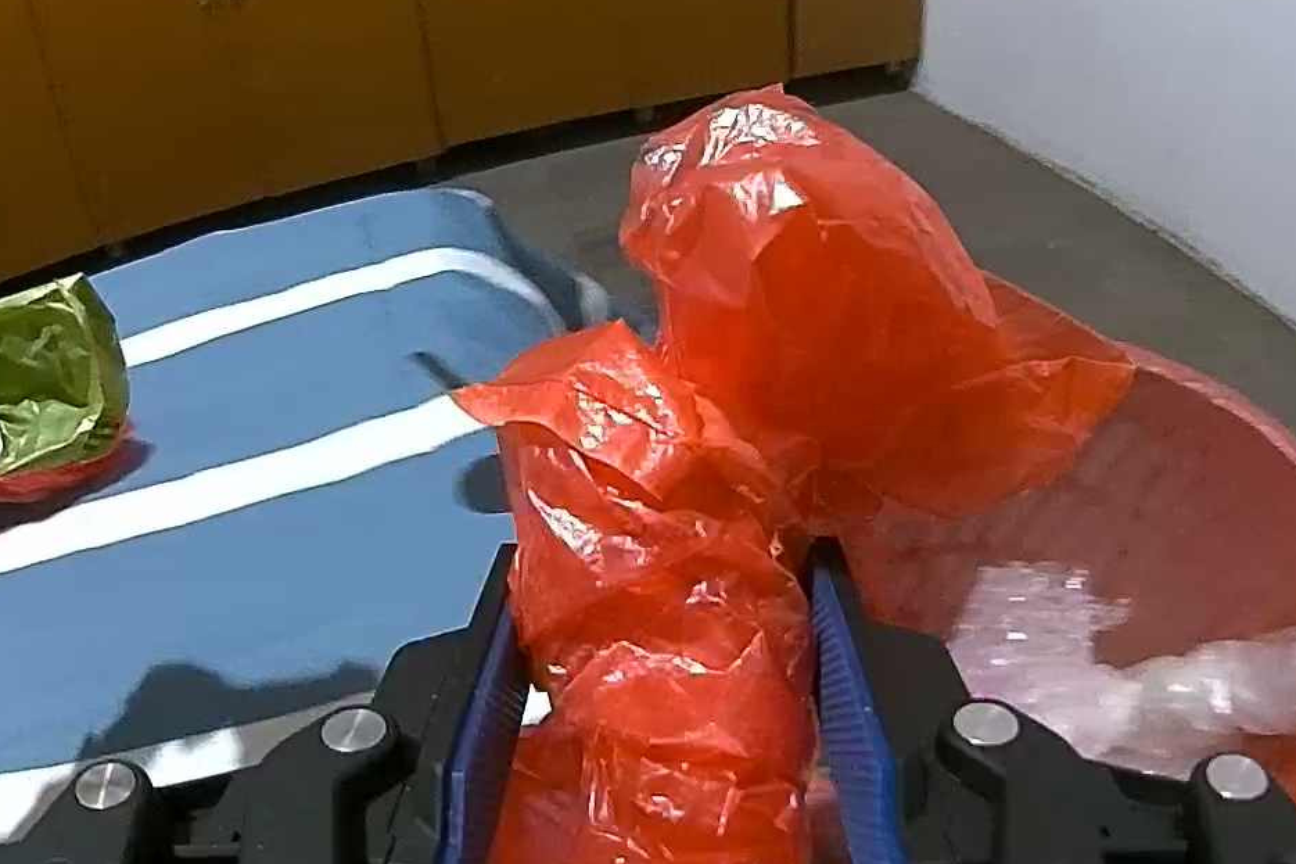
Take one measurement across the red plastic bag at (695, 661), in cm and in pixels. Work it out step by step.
True span ≈ 3.3 cm
Opposite edges: (532, 672), (809, 655)
Span in the image = sqrt((809 - 532)^2 + (672 - 655)^2) = 278 px
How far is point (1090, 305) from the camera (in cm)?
125.9
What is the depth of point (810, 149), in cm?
11.2
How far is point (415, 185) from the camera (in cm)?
169.1
